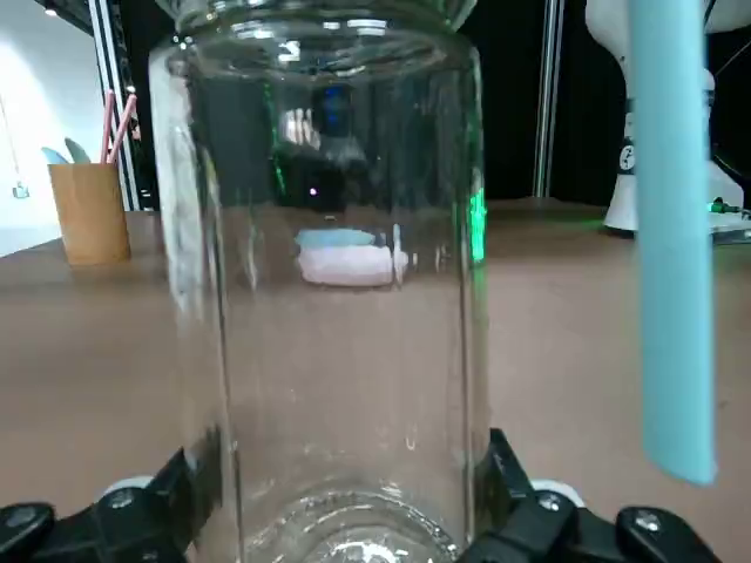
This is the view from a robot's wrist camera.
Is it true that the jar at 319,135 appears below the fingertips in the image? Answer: no
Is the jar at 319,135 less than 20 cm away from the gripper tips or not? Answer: yes
